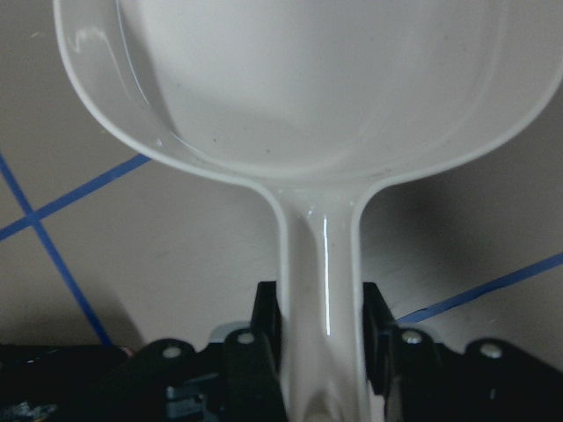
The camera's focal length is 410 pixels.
* **distance the pan at pixel 309,88 to the spot at pixel 488,362:** 0.158 meters
* **distance the spot at pixel 38,162 to the spot at pixel 513,90:** 0.376 meters
* **distance the spot at pixel 86,221 to the spot at pixel 141,57:** 0.224 meters
* **distance the spot at pixel 411,122 to the spot at pixel 211,225:** 0.215 meters
